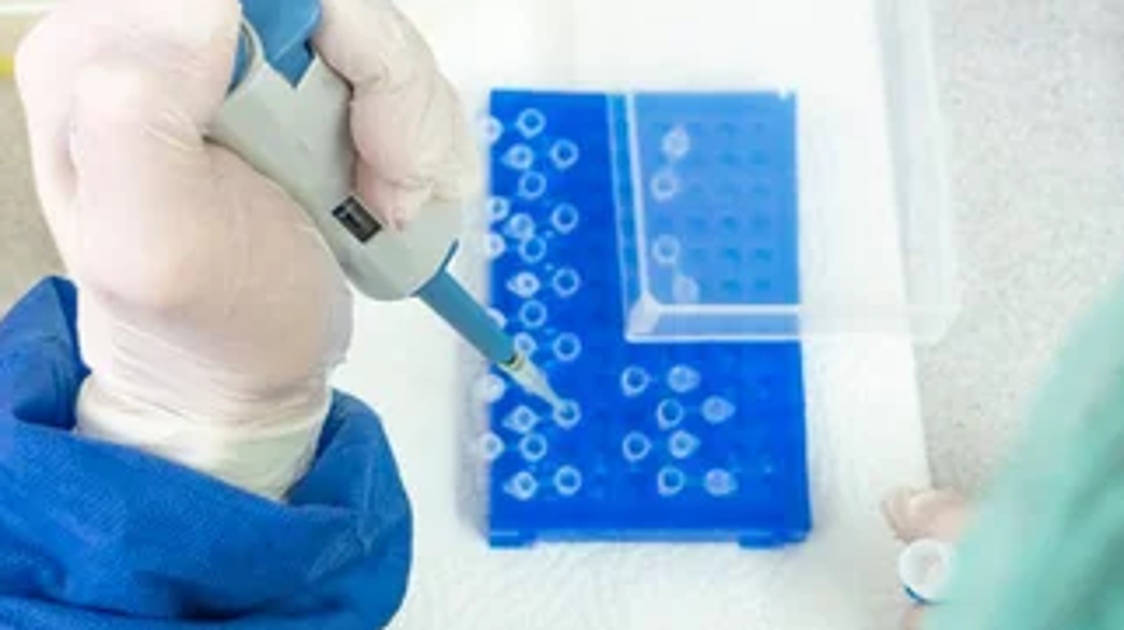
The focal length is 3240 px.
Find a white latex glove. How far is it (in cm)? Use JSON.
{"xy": [201, 211], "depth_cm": 74.0}
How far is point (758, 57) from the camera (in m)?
0.907
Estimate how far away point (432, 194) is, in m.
0.789
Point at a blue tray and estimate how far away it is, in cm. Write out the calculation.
Pixel: (611, 383)
Edge pixels: (614, 96), (660, 537)
Size in pixels = sqrt((660 - 614)^2 + (537 - 96)^2) = 443 px
True size: about 11.8 cm
Depth = focal length * true size / size in pixels = 3240 * 11.8 / 443 = 86.3 cm
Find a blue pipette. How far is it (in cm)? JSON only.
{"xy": [320, 169], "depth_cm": 77.3}
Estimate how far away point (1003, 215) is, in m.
0.900
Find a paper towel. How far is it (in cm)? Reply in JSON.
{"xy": [639, 610], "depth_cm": 84.5}
